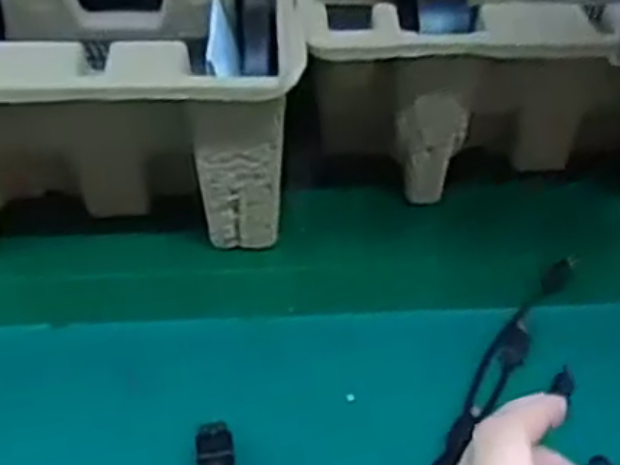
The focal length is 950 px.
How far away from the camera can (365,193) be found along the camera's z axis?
508 mm

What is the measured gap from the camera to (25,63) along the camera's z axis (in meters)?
0.408

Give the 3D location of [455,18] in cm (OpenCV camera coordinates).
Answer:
(7.0, -10.2, 45.3)

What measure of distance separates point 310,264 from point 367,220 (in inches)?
1.52

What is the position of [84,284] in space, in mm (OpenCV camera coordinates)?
(-117, 28, 506)

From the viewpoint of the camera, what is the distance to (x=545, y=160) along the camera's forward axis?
511mm

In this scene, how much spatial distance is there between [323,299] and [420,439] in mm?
138

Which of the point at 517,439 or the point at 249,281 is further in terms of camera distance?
the point at 249,281

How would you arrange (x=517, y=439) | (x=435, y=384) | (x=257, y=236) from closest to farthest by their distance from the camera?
(x=517, y=439) < (x=435, y=384) < (x=257, y=236)

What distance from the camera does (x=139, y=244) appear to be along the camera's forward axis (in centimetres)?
51.3

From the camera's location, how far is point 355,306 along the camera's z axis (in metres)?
0.512

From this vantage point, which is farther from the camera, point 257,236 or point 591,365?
point 257,236

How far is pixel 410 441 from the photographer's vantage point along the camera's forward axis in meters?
0.392

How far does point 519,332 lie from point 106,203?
216mm

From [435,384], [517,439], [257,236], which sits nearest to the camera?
[517,439]

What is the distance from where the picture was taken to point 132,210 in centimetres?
49.4

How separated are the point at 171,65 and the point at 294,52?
5.2cm

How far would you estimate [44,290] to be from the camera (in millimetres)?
499

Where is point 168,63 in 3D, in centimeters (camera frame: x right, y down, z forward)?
(-5.8, -7.1, 40.5)

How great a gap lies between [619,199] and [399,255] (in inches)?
4.96

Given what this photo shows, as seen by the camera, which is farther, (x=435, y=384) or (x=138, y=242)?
(x=138, y=242)

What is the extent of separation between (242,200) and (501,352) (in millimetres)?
140

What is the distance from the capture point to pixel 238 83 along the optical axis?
15.64 inches
